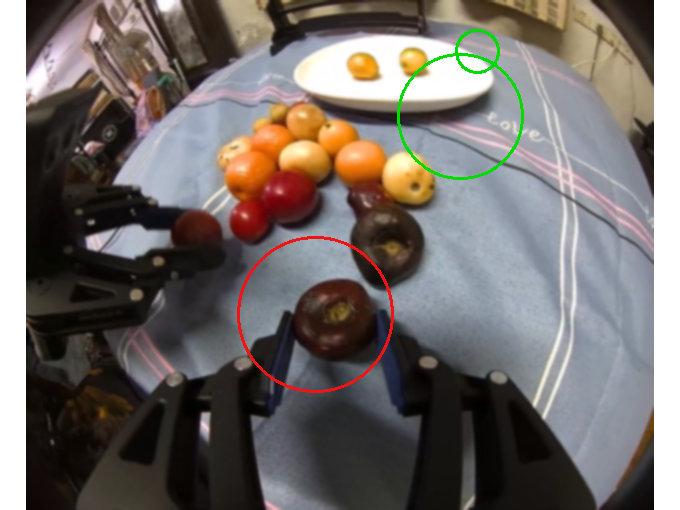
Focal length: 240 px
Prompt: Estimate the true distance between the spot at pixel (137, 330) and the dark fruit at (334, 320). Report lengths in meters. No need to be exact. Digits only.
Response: 0.20

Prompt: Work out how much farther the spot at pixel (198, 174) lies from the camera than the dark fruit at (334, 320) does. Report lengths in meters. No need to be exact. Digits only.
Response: 0.13

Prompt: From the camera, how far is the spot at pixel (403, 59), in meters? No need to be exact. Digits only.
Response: 0.22

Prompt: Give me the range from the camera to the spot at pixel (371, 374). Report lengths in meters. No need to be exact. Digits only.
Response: 0.13

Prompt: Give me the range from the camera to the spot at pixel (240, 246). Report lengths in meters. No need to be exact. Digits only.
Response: 0.18

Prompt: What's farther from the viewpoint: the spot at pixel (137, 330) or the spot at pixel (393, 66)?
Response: spot at pixel (393, 66)

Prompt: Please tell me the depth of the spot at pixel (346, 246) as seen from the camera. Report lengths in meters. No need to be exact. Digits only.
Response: 0.17

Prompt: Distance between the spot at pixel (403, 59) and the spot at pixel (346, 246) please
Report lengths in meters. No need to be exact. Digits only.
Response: 0.26

